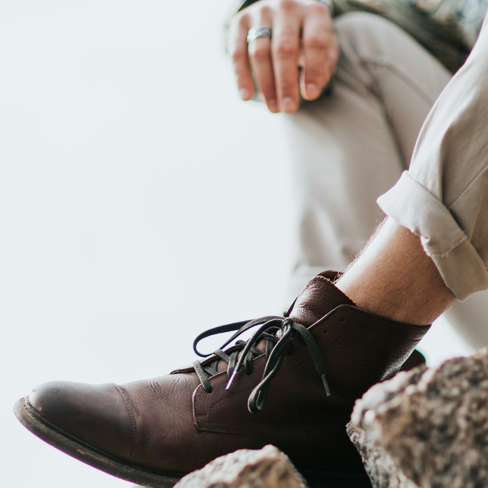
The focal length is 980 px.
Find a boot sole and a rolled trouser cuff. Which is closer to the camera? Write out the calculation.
Boot sole: at (135, 473), depth ≈ 69.8 cm
Rolled trouser cuff: at (438, 236), depth ≈ 59.6 cm
Depths: 59.6 < 69.8
Closer to the camera: rolled trouser cuff
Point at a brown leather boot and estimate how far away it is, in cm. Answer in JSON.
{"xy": [241, 400], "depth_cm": 68.8}
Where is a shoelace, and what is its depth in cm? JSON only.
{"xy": [249, 352], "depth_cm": 69.3}
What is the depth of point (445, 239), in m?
0.596
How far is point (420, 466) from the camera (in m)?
0.522
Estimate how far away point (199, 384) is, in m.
0.707
